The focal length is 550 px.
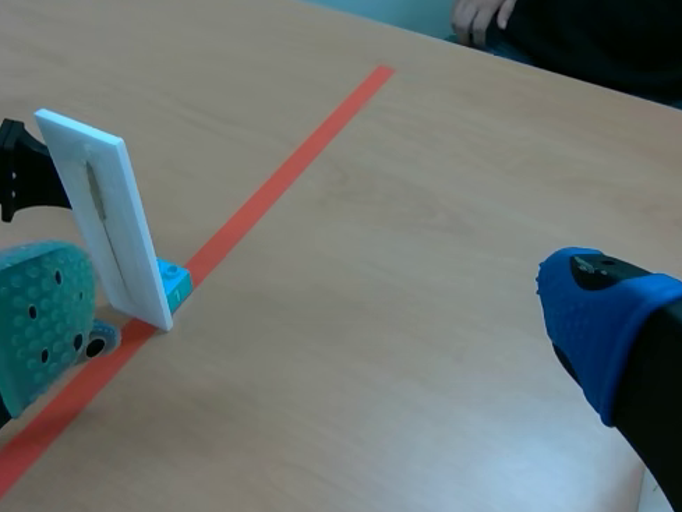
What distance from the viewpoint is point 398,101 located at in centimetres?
55.8

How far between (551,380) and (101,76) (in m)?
0.51

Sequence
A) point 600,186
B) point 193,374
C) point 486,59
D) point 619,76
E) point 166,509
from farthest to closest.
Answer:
point 619,76, point 486,59, point 600,186, point 193,374, point 166,509

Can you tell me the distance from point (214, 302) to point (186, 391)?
2.69 inches

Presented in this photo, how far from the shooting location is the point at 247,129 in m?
0.52

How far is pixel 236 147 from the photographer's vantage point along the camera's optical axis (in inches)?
19.61

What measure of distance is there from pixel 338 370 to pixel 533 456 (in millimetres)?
130

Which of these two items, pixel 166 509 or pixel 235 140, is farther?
pixel 235 140

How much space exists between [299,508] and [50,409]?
15.9 centimetres

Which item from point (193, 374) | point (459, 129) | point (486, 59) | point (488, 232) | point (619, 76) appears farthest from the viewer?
point (619, 76)

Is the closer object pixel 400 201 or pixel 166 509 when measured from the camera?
pixel 166 509

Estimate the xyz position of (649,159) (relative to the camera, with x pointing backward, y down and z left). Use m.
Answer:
(-0.513, -0.094, -0.300)

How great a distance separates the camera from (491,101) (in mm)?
566

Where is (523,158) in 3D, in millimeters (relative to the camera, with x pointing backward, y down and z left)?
(-506, -92, -173)

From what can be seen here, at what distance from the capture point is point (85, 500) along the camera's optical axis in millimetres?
296

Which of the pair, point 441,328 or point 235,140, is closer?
point 441,328

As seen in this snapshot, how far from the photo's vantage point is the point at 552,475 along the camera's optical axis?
12.27 inches

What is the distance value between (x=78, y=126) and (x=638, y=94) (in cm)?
76.2

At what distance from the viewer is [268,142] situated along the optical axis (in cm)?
50.5

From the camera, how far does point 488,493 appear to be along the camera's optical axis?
304 millimetres

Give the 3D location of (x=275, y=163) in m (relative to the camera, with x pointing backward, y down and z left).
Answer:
(-0.486, -0.081, 0.057)

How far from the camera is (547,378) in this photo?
13.91 inches

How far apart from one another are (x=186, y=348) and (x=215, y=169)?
0.18 metres
